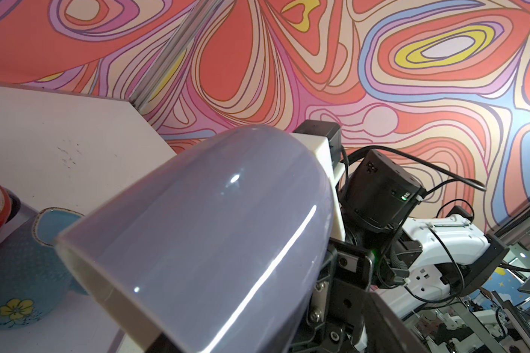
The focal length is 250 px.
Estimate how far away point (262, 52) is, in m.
0.740
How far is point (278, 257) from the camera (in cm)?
8.3
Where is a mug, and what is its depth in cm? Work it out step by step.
Pixel: (20, 282)
Opposite edges: (7, 237), (51, 310)
Size in pixels = sqrt((51 - 7)^2 + (310 - 237)^2) = 85 px
True size ≈ 8.6 cm
Distance = focal length * true size / size in pixels = 250 * 8.6 / 85 = 25.3 cm
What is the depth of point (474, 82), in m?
0.654
